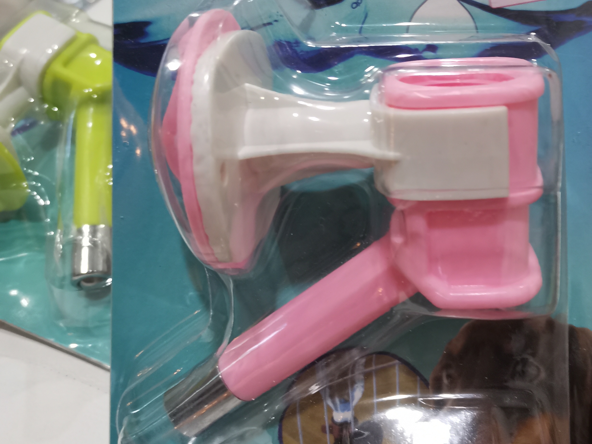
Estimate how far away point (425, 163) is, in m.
0.144
